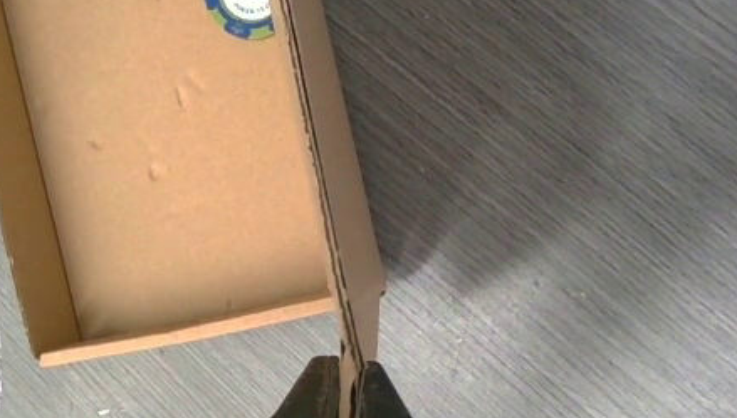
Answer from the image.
> In this picture, how far from the camera is the spot at pixel [237, 0], in centimetres?
Roughly 28.6 cm.
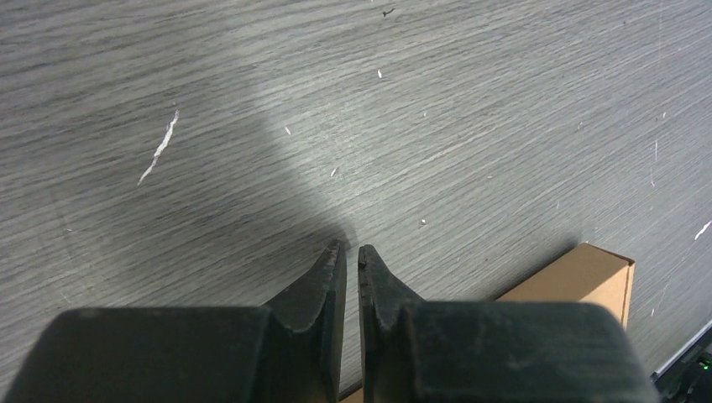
> In this picture, how far from the camera is the spot at pixel [476, 272], in centimetres?
Roughly 20.2 cm.
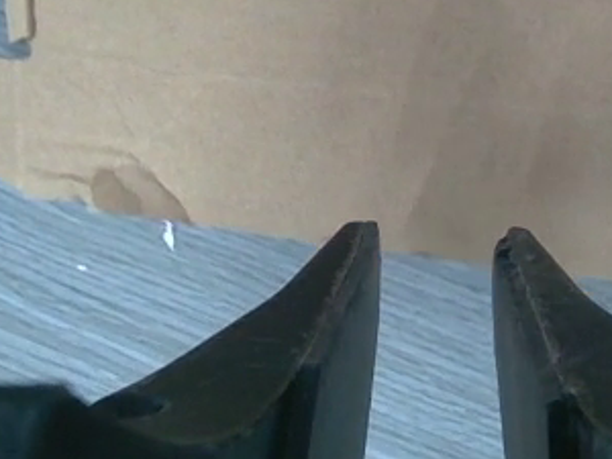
> In this picture, how far from the camera is the spot at pixel [553, 86], in centimetres?
Roughly 15.0 cm.
